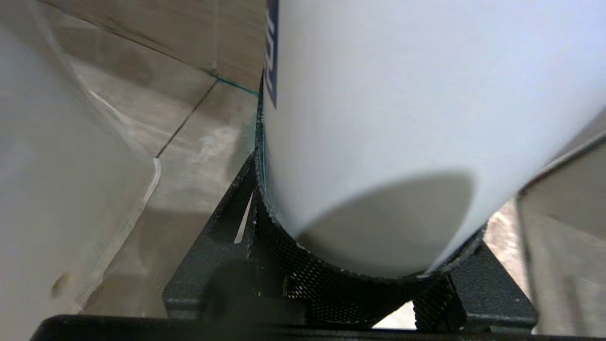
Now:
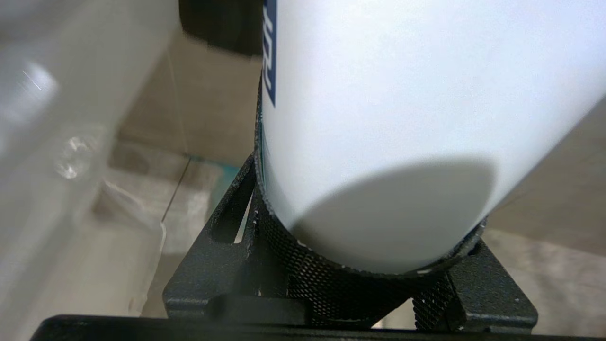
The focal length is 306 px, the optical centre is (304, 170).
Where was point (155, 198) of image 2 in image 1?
[153, 122]
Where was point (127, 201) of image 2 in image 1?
[107, 114]
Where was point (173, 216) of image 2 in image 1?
[176, 152]
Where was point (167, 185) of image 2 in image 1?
[175, 108]
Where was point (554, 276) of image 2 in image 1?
out of view
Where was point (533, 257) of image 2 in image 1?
out of view
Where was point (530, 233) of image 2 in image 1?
out of view
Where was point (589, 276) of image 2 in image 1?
out of view
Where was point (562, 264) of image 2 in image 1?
out of view
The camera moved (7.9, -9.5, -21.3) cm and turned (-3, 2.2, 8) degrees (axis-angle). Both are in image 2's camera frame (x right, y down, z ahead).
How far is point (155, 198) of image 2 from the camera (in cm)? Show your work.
In image 1: (153, 122)
Lens distortion: small
Without the rotation = (153, 122) rotated by (3, -2.2, -8) degrees = (130, 127)
Disparity in y = 127 - 198 = -71 px
Pixels from centre = 127 - 170 = -43 px
Depth = (focal length * move down - pixels from centre * move ahead) / disparity = (306 * (-9.5) - (-43) * (-21.3)) / (-71) = (-2907 - 915.9) / (-71) = -3822.9 / (-71) = 53.8 cm
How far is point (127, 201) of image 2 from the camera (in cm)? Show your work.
In image 1: (107, 114)
Lens distortion: small
Without the rotation = (107, 114) rotated by (3, -2.2, -8) degrees = (81, 126)
Disparity in y = 126 - 201 = -75 px
Pixels from centre = 126 - 170 = -44 px
Depth = (focal length * move down - pixels from centre * move ahead) / disparity = (306 * (-9.5) - (-44) * (-21.3)) / (-75) = (-2907 - 937.2) / (-75) = -3844.2 / (-75) = 51.3 cm
